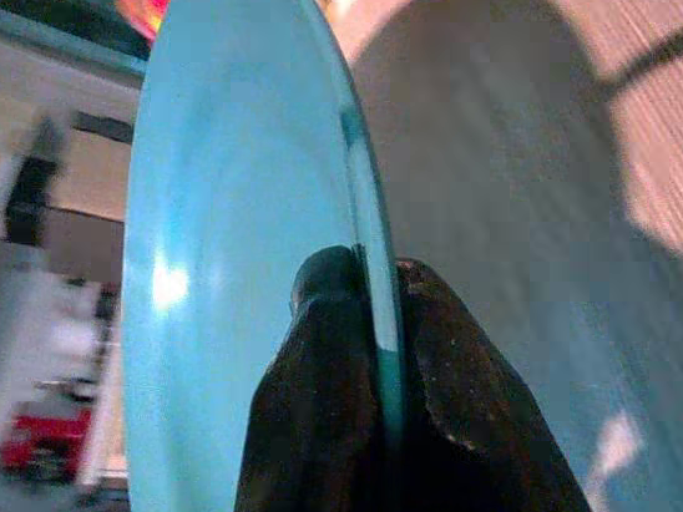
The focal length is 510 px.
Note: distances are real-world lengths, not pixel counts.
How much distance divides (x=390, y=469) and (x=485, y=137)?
121 mm

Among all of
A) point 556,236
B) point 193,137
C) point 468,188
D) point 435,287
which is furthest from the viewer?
point 193,137

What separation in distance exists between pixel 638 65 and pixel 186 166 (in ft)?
0.548

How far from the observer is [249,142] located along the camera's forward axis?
0.569ft

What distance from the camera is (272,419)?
6.1cm

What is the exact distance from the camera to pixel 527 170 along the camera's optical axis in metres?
0.142

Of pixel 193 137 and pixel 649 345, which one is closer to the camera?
pixel 649 345

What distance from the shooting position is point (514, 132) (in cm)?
14.8

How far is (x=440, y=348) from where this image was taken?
67mm

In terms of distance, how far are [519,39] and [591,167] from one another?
0.169ft

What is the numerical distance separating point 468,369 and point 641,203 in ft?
0.240

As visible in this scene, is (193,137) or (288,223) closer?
(288,223)

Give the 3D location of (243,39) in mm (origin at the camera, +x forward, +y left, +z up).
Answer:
(151, 30, 66)

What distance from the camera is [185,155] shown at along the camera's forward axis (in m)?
0.212

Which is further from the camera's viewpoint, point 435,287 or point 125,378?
point 125,378

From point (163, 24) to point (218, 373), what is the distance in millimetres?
135

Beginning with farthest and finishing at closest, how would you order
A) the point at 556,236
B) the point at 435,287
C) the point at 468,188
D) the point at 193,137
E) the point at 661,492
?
the point at 193,137, the point at 468,188, the point at 556,236, the point at 661,492, the point at 435,287

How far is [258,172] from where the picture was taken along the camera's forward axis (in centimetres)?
17.1

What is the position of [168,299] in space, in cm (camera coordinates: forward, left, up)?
(23.4, 8.0, -2.0)

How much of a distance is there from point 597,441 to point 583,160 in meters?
0.066

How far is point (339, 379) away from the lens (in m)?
0.063

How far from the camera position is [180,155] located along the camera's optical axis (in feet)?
0.700

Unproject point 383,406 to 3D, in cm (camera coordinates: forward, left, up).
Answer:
(6.5, -0.5, -1.9)
